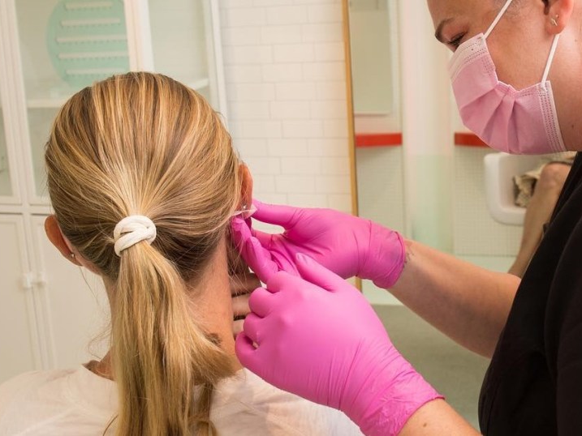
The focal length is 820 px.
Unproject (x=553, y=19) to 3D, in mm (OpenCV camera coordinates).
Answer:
(371, -281, 1143)

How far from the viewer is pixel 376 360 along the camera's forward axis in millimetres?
1095

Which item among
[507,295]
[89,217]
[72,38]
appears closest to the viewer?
[89,217]

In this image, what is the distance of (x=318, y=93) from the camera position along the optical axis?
8.89 feet

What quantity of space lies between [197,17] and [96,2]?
32cm

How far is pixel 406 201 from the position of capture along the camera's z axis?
2.72m

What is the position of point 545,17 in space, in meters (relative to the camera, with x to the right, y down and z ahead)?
(0.36, -0.29, 1.16)

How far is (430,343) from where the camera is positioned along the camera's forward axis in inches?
112

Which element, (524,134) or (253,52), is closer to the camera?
(524,134)

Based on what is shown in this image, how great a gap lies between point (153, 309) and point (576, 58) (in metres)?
0.68

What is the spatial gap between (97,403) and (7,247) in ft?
5.53

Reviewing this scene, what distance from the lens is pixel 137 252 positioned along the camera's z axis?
1.05 metres

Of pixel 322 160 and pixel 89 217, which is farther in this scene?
pixel 322 160

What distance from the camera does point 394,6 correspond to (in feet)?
8.33

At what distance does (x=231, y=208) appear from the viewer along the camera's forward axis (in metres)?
1.22

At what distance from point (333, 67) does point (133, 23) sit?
642mm

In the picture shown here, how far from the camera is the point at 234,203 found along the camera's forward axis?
122 cm

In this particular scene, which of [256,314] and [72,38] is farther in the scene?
[72,38]

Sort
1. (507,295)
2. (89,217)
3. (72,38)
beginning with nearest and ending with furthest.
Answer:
(89,217), (507,295), (72,38)

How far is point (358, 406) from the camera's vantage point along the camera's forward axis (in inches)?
43.1

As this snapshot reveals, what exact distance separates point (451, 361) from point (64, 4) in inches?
68.6

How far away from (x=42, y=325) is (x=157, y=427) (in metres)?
1.80

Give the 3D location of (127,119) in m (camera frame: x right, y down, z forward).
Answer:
(-0.22, -0.13, 1.11)
